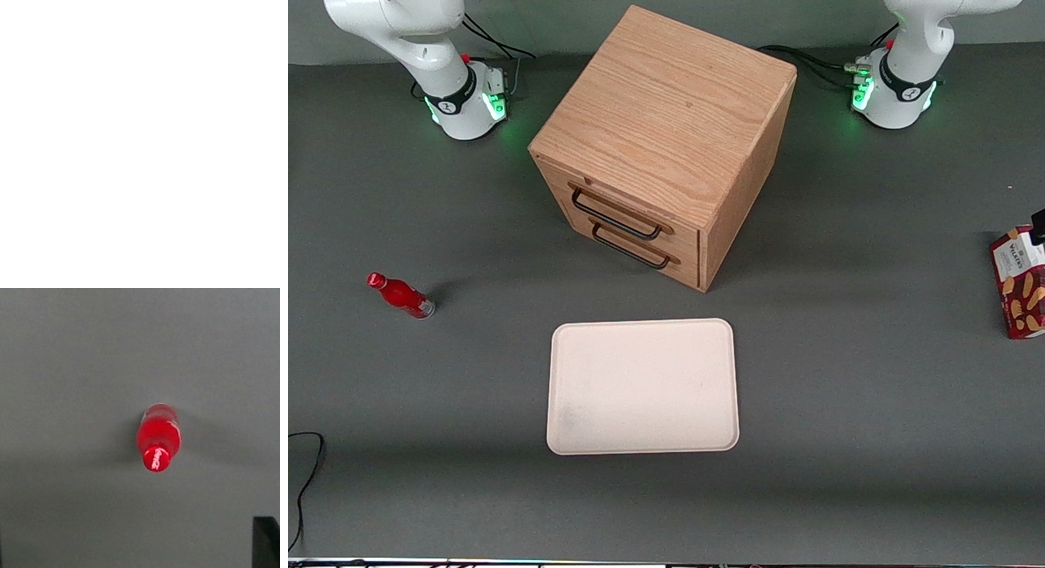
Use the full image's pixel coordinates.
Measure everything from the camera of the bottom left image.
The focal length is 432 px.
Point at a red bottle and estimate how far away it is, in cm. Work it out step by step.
Location: (158, 437)
Edge pixels: (136, 437), (181, 437)
Span in pixels = 181 - 136 = 45 px
True span: about 5.0 cm
Distance = focal length * true span / span in pixels = 432 * 5.0 / 45 = 48.0 cm
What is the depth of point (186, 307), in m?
0.59
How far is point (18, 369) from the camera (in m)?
0.61
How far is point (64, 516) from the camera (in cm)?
63.1
